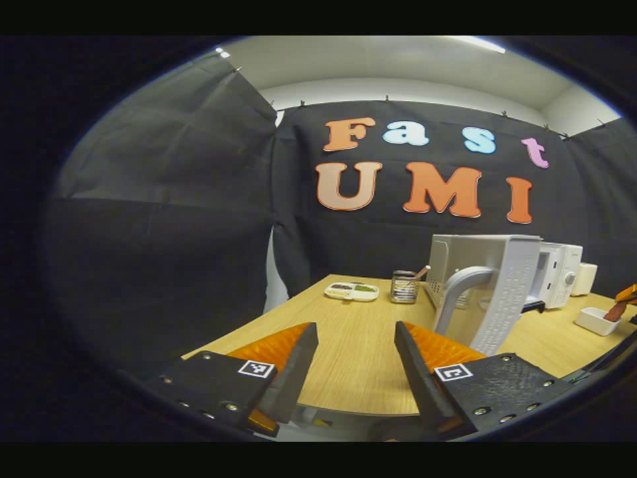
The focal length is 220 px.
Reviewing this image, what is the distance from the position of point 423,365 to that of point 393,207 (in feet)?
3.00

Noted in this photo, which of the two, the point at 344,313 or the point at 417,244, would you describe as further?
the point at 417,244

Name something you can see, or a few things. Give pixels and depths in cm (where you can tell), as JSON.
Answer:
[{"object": "food", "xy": [614, 311]}, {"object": "divided tray", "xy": [352, 291], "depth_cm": 62.4}, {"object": "door", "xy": [507, 292]}]

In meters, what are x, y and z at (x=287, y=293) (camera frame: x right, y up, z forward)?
(-0.182, -0.343, 1.156)

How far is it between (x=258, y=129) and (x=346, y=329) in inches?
43.76

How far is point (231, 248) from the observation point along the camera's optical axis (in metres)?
0.87

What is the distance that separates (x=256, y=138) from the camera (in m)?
0.96

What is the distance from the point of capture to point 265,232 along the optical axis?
1.08 metres

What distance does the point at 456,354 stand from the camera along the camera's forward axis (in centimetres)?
7.9

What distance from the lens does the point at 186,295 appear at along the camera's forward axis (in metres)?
0.66

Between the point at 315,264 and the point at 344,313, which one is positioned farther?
the point at 315,264

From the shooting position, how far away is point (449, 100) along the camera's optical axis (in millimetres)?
881

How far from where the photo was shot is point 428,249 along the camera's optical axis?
2.790 feet

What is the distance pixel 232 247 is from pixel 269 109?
0.91m

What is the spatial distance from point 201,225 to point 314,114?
0.94 metres

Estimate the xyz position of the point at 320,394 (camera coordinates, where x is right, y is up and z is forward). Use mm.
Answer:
(-9, -217, 197)

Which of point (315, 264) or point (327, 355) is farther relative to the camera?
point (315, 264)

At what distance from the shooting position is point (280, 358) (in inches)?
3.72
